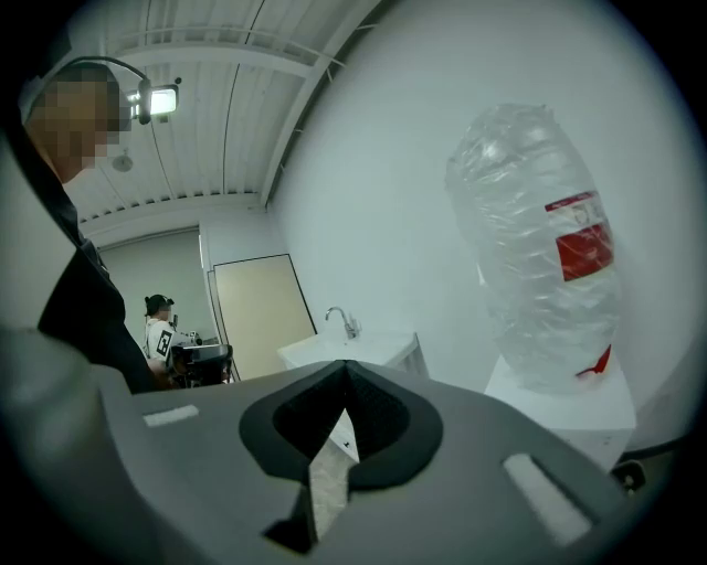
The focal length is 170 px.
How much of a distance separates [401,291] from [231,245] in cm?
228.9

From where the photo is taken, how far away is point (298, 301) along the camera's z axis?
189.1 cm

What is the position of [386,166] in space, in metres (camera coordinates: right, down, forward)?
(0.191, -0.576, 0.747)

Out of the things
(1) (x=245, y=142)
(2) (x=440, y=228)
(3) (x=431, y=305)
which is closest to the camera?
(2) (x=440, y=228)

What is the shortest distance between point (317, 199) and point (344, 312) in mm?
963

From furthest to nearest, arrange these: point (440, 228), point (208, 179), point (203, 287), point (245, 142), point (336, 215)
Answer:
point (203, 287) > point (208, 179) > point (245, 142) > point (336, 215) > point (440, 228)

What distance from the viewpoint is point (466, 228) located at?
270mm

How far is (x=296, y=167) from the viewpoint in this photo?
151.8 centimetres

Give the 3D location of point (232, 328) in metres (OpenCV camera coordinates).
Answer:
(-1.150, 0.491, 1.431)

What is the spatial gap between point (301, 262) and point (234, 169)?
4.942 feet

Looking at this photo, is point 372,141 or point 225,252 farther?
point 225,252

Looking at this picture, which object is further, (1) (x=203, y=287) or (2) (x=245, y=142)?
(1) (x=203, y=287)

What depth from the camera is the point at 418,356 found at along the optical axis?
0.814 metres

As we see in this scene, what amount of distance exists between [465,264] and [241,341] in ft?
6.090

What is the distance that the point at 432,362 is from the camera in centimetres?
74.8

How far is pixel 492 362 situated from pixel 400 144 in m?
1.053

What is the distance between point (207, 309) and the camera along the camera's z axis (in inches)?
73.90

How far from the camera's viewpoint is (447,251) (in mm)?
615

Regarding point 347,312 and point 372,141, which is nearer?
point 372,141

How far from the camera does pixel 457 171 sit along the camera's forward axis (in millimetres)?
236

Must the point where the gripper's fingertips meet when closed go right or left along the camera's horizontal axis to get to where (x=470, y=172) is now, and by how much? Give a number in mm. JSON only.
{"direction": "right", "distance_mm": 208}

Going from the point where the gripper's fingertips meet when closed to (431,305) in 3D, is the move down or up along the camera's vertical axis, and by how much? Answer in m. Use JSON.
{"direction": "down", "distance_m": 0.068}

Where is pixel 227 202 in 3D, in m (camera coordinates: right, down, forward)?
(-1.782, -1.123, 2.010)

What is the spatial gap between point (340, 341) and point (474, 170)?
1185 mm

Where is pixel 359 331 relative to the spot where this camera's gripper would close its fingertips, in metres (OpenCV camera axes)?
(0.086, 0.332, 1.077)

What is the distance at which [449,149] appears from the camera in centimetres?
49.9

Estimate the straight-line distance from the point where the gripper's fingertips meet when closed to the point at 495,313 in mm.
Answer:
297
